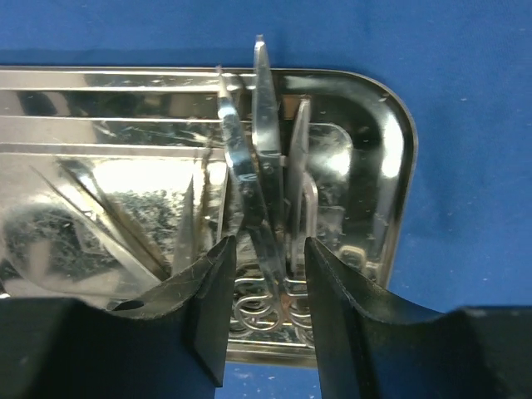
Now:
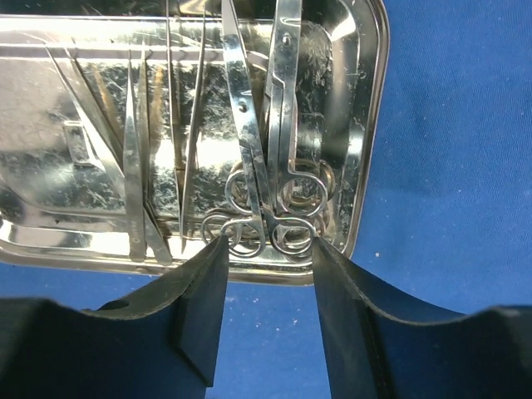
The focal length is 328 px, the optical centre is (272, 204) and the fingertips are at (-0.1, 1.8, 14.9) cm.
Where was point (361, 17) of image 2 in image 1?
[384, 121]
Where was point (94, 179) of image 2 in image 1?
[104, 265]
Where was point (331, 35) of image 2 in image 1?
[353, 137]
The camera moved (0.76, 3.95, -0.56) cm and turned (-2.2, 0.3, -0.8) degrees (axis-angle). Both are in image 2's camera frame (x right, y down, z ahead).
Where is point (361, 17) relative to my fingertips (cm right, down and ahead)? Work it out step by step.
Same point in image 1: (384, 121)
Lens distortion: small
With the camera's turn undone = (384, 121) rotated by (2.2, -0.3, 0.8) degrees = (384, 109)
Shift in y = 109 - 17 = 92 px
Pixels from centre = 109 - 204 = -95 px
Depth = (focal length * move down - pixels from centre * move ahead) / shift = (328 * 3.95 - (-95) * (-0.56)) / 92 = (1295.6 - 53.2) / 92 = 1242.4 / 92 = 13.5 cm
Right of the camera = (x - centre x) * depth / focal length = (361 - 272) * 13.5 / 328 = 3.7 cm
Down from the camera = (y - centre y) * depth / focal length = (17 - 204) * 13.5 / 328 = -7.7 cm
Offset = (right, down, depth) - fingertips = (3.7, -7.7, 13.5) - (-0.1, 1.8, 14.9) = (3.8, -9.5, -1.4) cm
Would the fingertips close on that exact spot? no
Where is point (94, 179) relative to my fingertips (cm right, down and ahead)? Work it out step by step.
Same point in image 1: (104, 265)
Lens distortion: small
With the camera's turn undone = (104, 265) rotated by (2.2, -0.3, 0.8) degrees = (102, 250)
Shift in y = 250 - 179 = 71 px
Pixels from centre = 250 - 204 = 46 px
Depth = (focal length * move down - pixels from centre * move ahead) / shift = (328 * 3.95 - 46 * (-0.56)) / 71 = (1295.6 - (-25.76)) / 71 = 1321.36 / 71 = 18.6 cm
Right of the camera ≈ -10.2 cm
Down from the camera ≈ -1.5 cm
Offset = (right, down, depth) - fingertips = (-10.2, -1.5, 18.6) - (-0.1, 1.8, 14.9) = (-10.1, -3.3, 3.7) cm
Would the fingertips close on that exact spot? no
